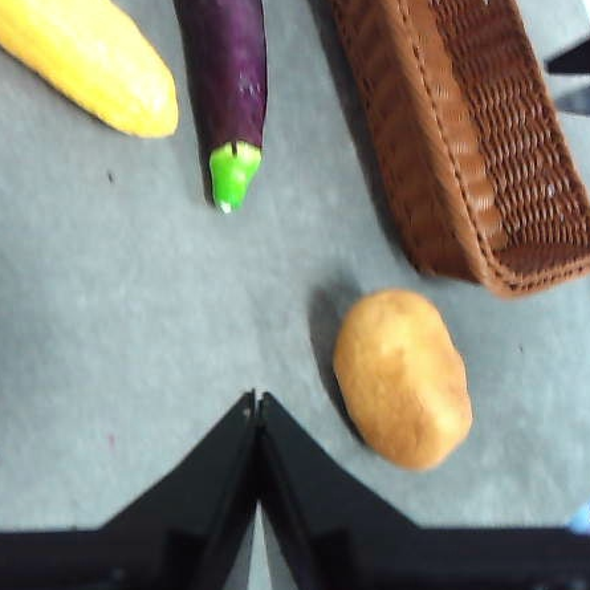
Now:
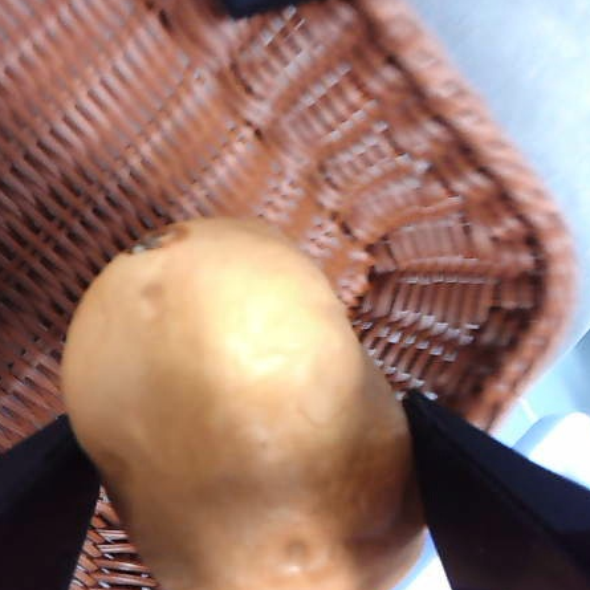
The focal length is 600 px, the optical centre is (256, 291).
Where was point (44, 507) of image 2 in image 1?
on the gripper
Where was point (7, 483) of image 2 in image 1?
on the gripper
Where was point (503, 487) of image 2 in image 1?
on the gripper
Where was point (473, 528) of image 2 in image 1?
moved
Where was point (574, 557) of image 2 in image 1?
on the gripper
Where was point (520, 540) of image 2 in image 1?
on the gripper
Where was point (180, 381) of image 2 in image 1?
out of view
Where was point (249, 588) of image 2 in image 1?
out of view
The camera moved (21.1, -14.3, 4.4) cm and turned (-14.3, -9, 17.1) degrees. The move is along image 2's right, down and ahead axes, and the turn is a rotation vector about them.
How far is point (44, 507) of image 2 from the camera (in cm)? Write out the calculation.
In image 1: it moves with the camera, so can't triangulate
Depth ≈ 11.7 cm
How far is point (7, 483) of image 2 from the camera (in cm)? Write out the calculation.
In image 1: it moves with the camera, so can't triangulate
Depth ≈ 10.7 cm
